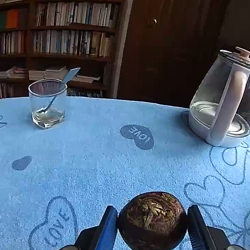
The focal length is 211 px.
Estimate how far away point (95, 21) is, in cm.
141.3
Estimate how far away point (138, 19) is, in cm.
156.1
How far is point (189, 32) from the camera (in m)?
1.634
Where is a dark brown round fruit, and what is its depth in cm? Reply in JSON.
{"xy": [153, 222], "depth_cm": 11.0}
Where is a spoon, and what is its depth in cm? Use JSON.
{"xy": [70, 75], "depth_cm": 30.4}
